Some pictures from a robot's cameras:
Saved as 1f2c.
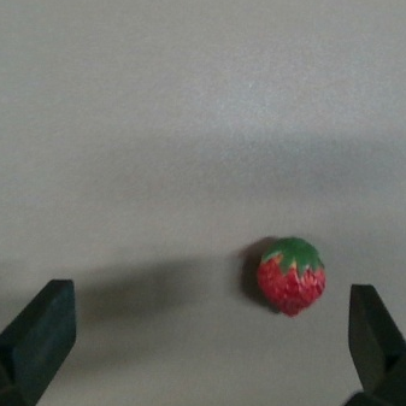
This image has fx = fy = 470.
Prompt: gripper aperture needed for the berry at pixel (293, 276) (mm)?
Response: about 31 millimetres

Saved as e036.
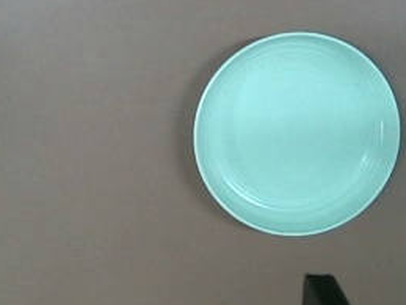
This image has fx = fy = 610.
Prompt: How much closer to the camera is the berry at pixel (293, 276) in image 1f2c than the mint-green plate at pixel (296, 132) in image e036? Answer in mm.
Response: 396 millimetres

